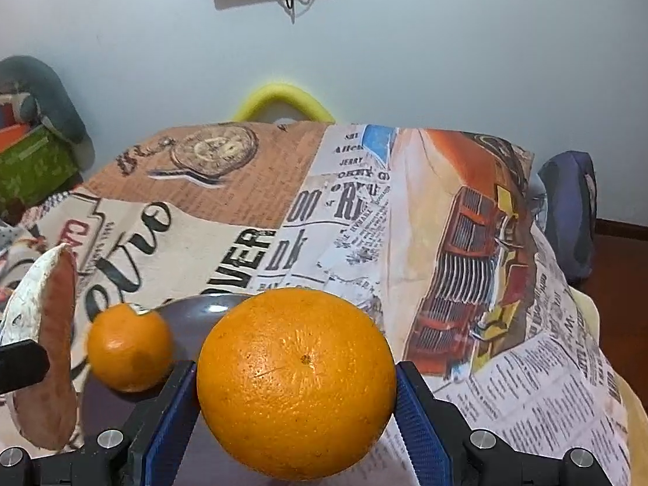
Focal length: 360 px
Looking at the large orange at column 296, row 371, how wide is it, in cm? Just the number.
5.8
how far is it the dark purple plate at column 211, row 484 to the large orange at column 296, row 371
Give it in cm. Just the number.
14.9
Of the dark purple plate at column 211, row 484 and the large orange at column 296, row 371, which lies nearer to the camera?
large orange
